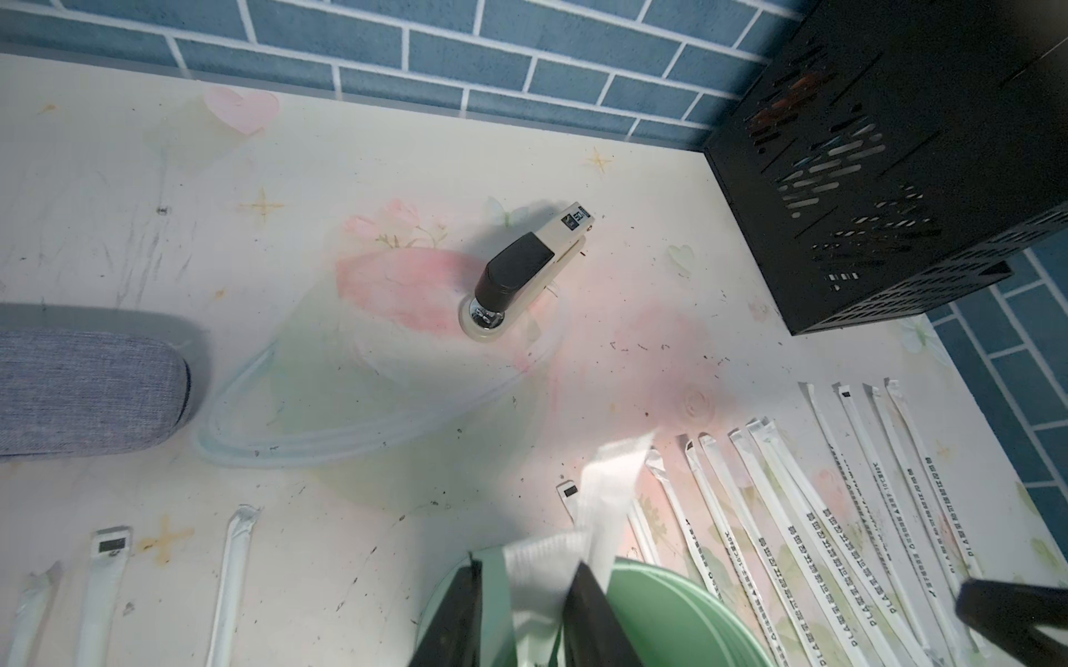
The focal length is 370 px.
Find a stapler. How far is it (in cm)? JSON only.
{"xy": [517, 274], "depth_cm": 25.6}
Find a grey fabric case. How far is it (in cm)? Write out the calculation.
Position in the image: (94, 392)
Endpoints: (95, 332), (95, 454)
Apparent size = 454 − 332 = 122 px
True size ≈ 5.8 cm
Distance = focal length × true size / apparent size = 370 × 5.8 / 122 = 17.6 cm
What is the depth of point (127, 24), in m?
0.289
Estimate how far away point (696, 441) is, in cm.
32.2
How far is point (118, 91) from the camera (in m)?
0.277
